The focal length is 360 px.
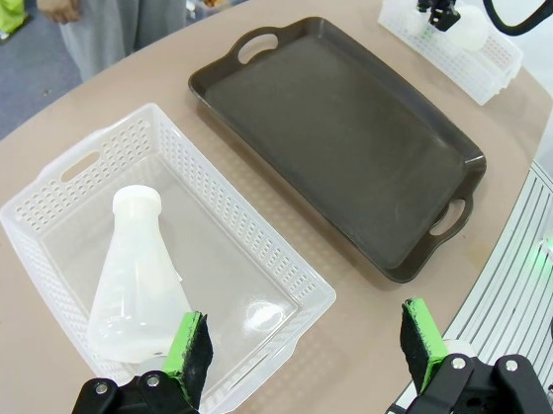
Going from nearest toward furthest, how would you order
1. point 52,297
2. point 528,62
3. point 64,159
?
point 52,297
point 64,159
point 528,62

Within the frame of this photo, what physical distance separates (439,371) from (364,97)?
50.2cm

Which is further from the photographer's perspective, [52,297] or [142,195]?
[142,195]

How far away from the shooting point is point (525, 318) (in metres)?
0.575

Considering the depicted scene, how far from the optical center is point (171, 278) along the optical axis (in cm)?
32.1

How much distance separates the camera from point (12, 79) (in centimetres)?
149.6

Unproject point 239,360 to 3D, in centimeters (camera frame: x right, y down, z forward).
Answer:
(-3.9, 16.1, 35.1)

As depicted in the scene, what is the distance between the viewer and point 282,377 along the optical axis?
0.351 m

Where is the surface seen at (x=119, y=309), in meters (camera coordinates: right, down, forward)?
(-0.133, 0.086, 0.273)

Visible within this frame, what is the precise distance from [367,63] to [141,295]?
48.7 centimetres

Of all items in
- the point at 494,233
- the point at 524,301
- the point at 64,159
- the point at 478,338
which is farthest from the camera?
the point at 524,301

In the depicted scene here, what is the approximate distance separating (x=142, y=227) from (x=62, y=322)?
121 millimetres

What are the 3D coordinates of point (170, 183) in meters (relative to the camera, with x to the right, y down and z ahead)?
(-0.127, -0.029, 0.417)

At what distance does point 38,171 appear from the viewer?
392mm

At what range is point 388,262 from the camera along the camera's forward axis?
422 millimetres

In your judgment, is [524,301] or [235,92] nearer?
[235,92]

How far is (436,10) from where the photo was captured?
0.517 meters

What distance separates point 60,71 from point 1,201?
1.585 m

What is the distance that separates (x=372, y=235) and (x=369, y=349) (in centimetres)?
13.9

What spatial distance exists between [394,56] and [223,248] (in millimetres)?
468

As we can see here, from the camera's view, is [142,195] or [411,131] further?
[411,131]

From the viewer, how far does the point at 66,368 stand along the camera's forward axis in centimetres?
31.1

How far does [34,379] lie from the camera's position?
0.296m
